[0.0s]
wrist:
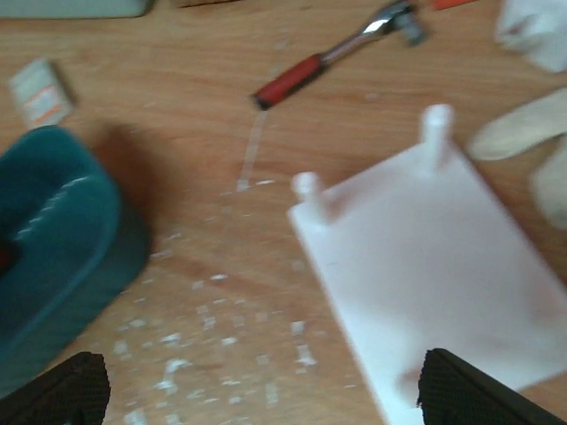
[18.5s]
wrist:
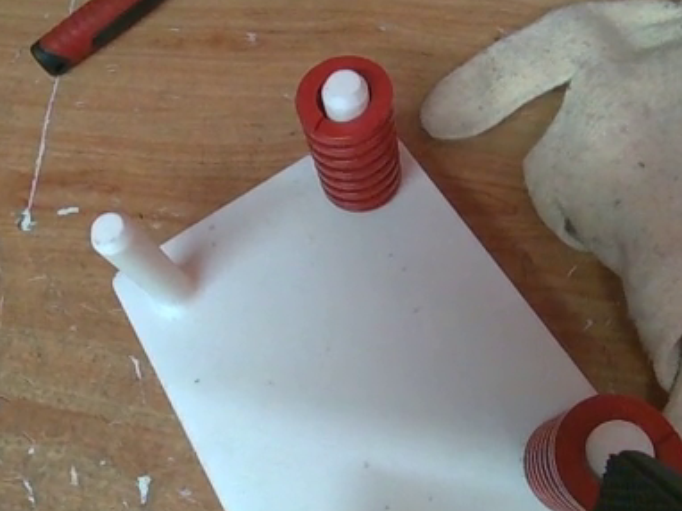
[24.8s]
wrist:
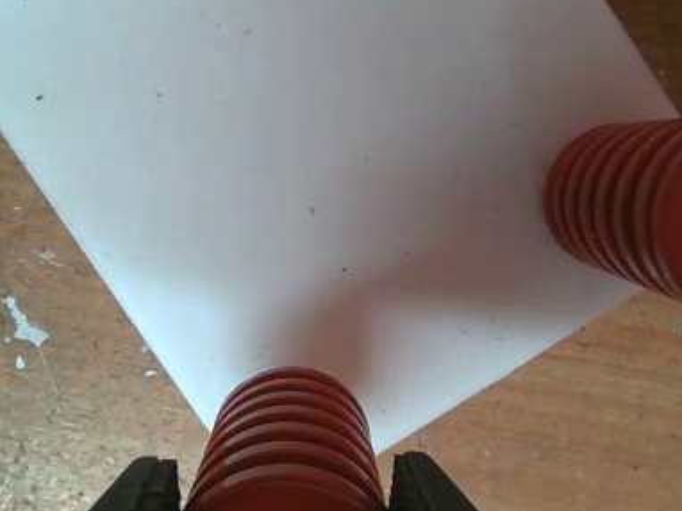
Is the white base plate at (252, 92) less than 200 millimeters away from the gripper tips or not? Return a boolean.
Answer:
True
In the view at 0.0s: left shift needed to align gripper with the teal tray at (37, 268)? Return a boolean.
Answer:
True
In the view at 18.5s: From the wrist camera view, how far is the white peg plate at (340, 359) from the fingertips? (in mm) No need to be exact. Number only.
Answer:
139
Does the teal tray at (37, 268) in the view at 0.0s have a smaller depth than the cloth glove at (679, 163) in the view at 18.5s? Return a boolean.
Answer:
False
